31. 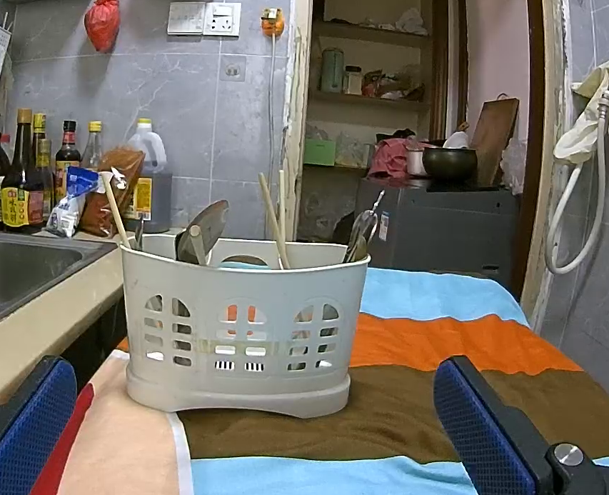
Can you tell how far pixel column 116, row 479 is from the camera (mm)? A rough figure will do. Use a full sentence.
From where the picture was taken, pixel column 116, row 479 is about 222 mm away.
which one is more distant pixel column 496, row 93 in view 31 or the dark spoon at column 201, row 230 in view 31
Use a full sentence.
Between pixel column 496, row 93 in view 31 and the dark spoon at column 201, row 230 in view 31, the one lying at greater depth is pixel column 496, row 93 in view 31.
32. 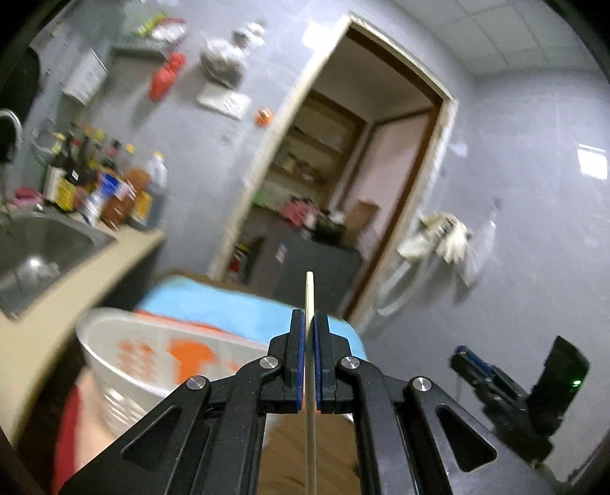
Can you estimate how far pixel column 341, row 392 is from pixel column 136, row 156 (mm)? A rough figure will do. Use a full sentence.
Taking depth into account, pixel column 136, row 156 and pixel column 341, row 392 are 902 mm apart.
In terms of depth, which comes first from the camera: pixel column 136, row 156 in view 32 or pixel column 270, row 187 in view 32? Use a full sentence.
Measured from the camera, the closer of pixel column 136, row 156 in view 32 and pixel column 270, row 187 in view 32 is pixel column 136, row 156 in view 32.
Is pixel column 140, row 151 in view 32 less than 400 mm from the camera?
no
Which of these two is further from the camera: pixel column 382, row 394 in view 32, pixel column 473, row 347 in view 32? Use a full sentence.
Of the two, pixel column 382, row 394 in view 32 and pixel column 473, row 347 in view 32, the farther is pixel column 473, row 347 in view 32.
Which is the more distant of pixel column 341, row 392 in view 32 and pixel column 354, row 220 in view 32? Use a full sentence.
Ranking pixel column 341, row 392 in view 32 and pixel column 354, row 220 in view 32 by depth, the farther comes out as pixel column 354, row 220 in view 32.
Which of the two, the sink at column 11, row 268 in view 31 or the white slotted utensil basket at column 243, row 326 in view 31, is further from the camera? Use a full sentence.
Checking the sink at column 11, row 268 in view 31 against the white slotted utensil basket at column 243, row 326 in view 31, the farther from the camera turns out to be the sink.
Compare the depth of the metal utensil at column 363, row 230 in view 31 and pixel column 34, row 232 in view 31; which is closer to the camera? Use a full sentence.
Between the metal utensil at column 363, row 230 in view 31 and pixel column 34, row 232 in view 31, the one closer to the camera is the metal utensil at column 363, row 230 in view 31.
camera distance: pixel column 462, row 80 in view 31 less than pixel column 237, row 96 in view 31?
no
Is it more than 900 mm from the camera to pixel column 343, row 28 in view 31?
yes
